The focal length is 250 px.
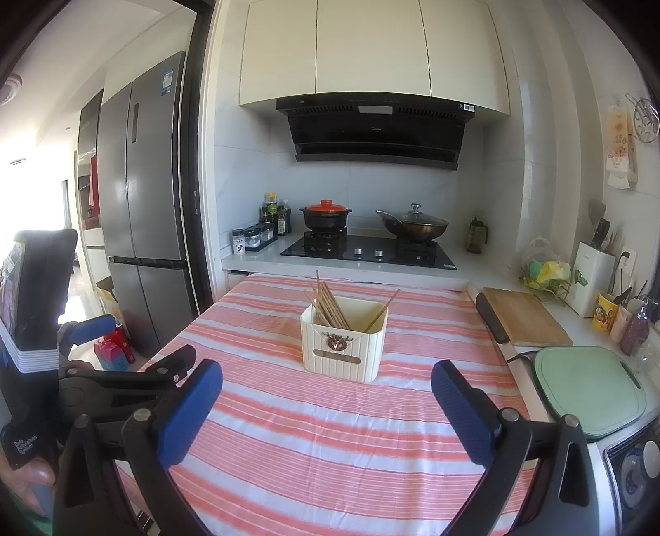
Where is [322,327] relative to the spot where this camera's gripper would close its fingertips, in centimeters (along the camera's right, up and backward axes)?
(-0.7, -4.1, -33.4)

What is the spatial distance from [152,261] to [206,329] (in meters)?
0.767

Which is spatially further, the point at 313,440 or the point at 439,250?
the point at 439,250

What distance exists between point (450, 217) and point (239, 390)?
1.354m

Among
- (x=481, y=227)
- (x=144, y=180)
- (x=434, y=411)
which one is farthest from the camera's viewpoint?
(x=481, y=227)

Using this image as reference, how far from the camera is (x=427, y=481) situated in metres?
0.272

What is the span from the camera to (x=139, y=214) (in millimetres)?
1006

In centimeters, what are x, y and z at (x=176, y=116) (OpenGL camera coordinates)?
(-64.0, 72.1, -76.6)

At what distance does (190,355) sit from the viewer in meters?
0.159

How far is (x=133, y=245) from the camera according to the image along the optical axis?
3.598ft

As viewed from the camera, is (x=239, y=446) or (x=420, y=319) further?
(x=420, y=319)

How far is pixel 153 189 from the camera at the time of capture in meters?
0.928

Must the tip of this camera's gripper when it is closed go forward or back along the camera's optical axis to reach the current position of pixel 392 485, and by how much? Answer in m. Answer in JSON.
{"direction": "forward", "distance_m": 0.147}

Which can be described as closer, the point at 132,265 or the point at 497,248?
the point at 497,248

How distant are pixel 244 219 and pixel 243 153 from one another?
0.336m

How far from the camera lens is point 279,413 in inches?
16.26

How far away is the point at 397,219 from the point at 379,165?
0.505 meters

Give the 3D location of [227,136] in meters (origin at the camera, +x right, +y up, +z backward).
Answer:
(-0.437, 0.661, -0.928)

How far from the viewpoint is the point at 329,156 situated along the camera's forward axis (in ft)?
4.075

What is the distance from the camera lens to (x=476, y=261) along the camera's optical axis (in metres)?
1.063

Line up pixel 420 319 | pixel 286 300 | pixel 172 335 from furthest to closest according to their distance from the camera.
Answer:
1. pixel 172 335
2. pixel 286 300
3. pixel 420 319

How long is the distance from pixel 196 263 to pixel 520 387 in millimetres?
1196

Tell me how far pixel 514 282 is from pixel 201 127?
1395 millimetres

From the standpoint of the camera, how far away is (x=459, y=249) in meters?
1.232

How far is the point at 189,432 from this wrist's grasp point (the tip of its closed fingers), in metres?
0.079

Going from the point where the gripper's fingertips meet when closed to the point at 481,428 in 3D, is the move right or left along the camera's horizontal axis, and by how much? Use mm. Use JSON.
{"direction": "right", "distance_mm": 56}

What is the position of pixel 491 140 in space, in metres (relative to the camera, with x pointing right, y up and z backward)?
(0.871, 0.760, -0.963)
